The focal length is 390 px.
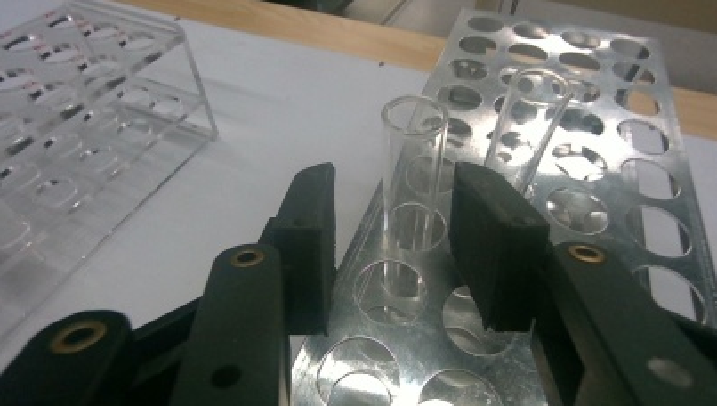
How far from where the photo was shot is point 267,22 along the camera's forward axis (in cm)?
39.2

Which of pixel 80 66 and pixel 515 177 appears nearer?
pixel 515 177

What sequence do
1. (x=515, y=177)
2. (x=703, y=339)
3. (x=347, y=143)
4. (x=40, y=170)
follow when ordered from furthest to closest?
(x=347, y=143)
(x=40, y=170)
(x=515, y=177)
(x=703, y=339)

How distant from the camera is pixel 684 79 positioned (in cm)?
155.3

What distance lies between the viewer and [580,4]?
3.886 feet

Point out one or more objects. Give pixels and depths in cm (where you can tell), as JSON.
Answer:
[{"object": "metal rack", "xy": [604, 146], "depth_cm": 14.0}, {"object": "glass tube", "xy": [415, 200]}]

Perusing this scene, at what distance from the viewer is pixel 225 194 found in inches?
8.66

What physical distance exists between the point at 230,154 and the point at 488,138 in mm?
161

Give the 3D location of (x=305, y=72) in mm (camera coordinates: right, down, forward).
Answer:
(-41, -102, 300)

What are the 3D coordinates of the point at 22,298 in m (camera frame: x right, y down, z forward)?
(-0.148, 0.042, 0.172)

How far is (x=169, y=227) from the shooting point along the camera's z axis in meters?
0.205

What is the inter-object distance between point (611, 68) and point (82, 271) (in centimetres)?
26.8

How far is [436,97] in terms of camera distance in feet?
0.526

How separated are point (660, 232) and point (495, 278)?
191 mm

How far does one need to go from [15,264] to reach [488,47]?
241 mm

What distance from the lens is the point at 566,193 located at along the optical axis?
0.413ft

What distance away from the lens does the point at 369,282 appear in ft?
0.345

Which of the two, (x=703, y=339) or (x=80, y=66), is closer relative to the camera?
(x=703, y=339)
